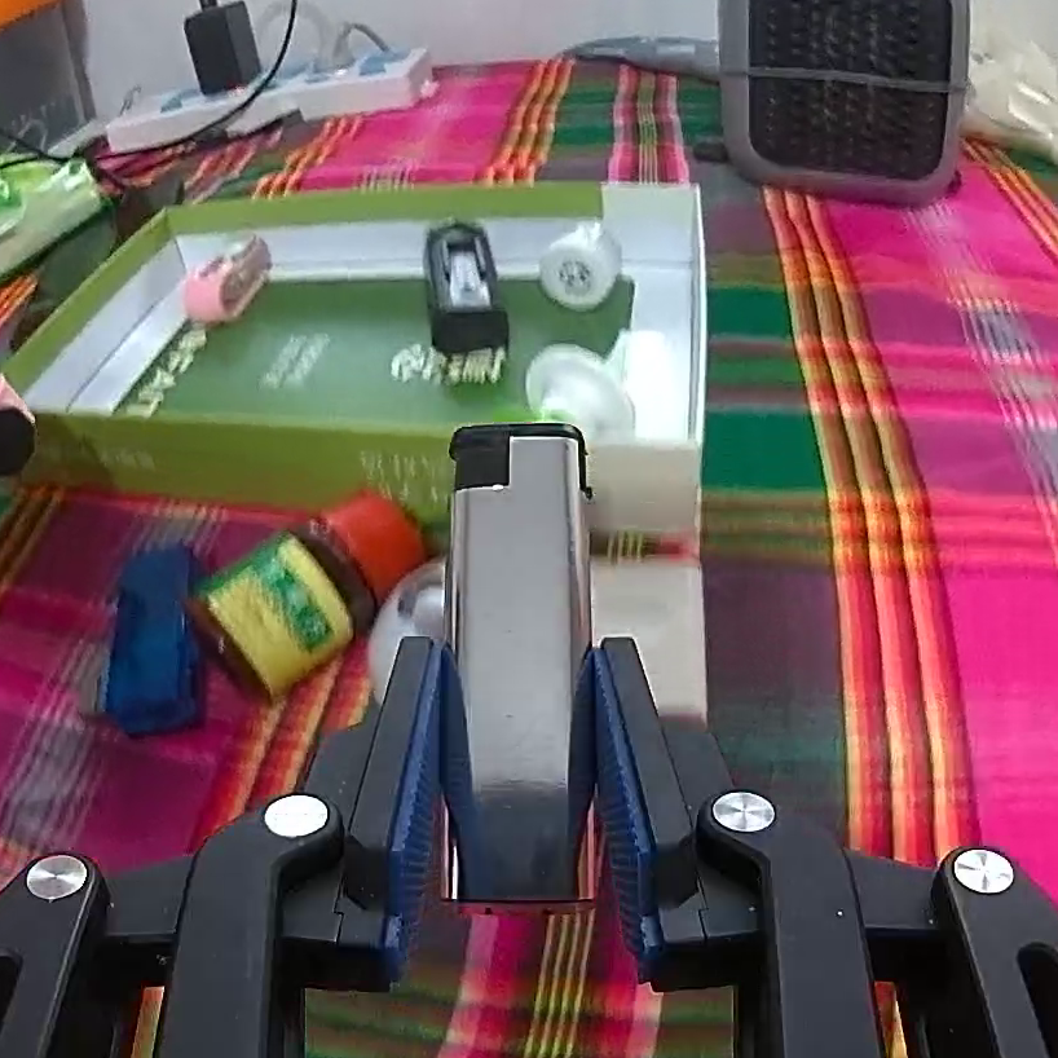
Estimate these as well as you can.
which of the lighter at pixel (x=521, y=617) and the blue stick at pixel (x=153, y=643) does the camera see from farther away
blue stick

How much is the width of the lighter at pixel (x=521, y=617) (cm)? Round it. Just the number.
2

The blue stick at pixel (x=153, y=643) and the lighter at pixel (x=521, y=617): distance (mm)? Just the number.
115

